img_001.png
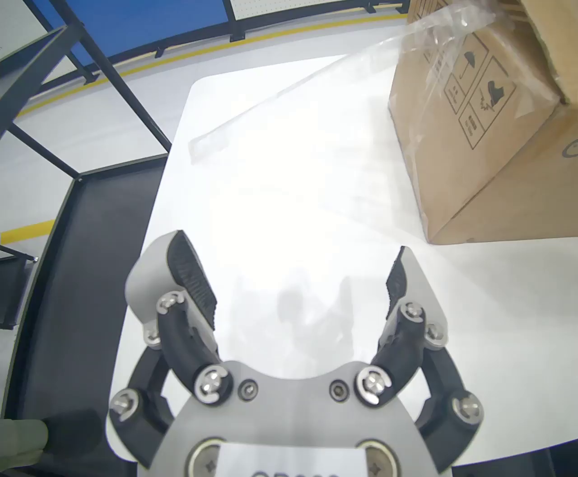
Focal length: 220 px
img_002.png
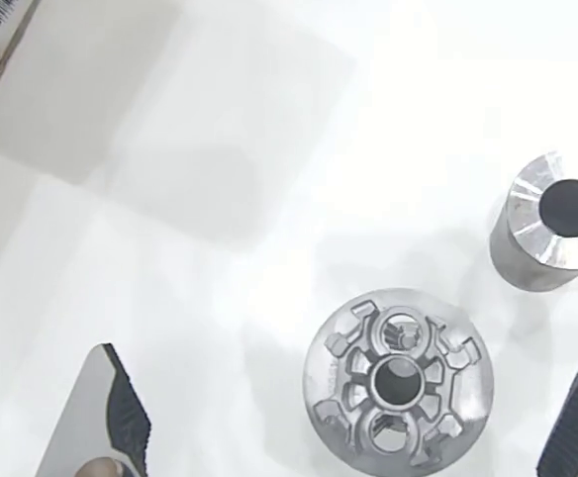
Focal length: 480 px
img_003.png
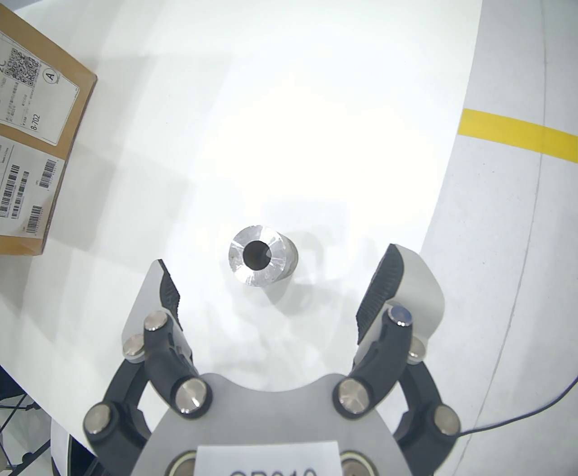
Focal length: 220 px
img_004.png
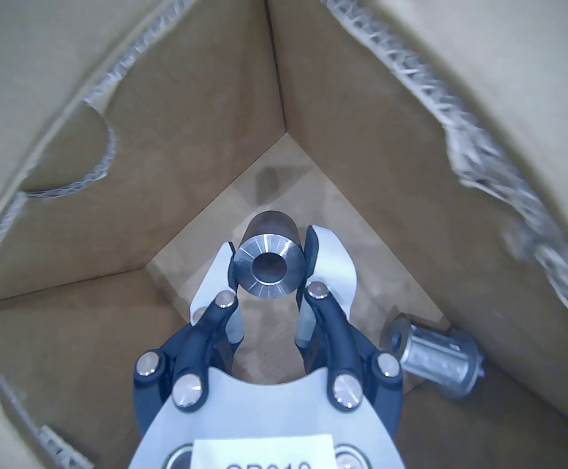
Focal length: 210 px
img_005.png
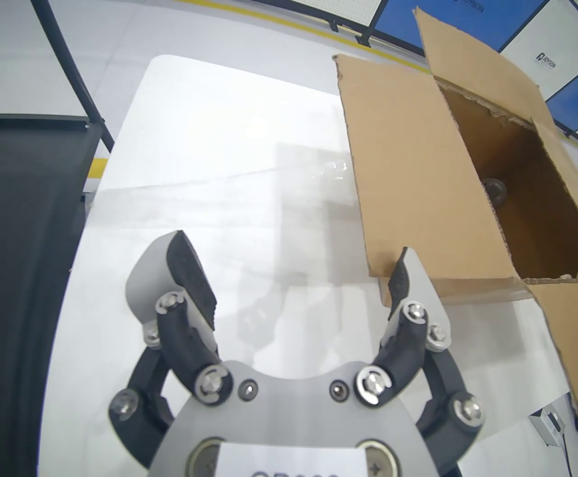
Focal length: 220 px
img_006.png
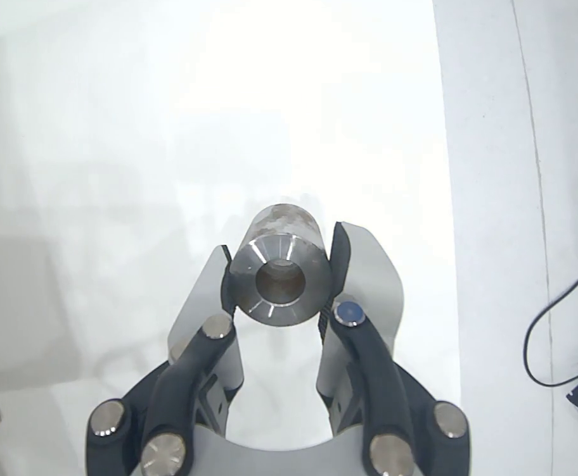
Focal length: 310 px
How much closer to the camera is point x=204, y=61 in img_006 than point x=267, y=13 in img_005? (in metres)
1.471
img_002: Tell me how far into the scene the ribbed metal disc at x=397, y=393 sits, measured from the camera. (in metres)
0.132
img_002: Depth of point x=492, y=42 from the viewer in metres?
0.201
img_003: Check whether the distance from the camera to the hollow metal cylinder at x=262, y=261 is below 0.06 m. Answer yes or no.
No
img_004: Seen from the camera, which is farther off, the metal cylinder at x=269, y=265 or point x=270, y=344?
point x=270, y=344
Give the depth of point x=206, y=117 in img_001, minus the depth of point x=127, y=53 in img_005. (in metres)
-0.734
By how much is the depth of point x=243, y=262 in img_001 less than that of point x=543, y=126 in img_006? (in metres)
0.482
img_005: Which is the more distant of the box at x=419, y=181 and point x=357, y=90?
point x=357, y=90
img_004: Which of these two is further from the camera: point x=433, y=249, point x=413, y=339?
point x=413, y=339
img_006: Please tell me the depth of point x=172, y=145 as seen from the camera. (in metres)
0.181
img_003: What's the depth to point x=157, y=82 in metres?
0.221
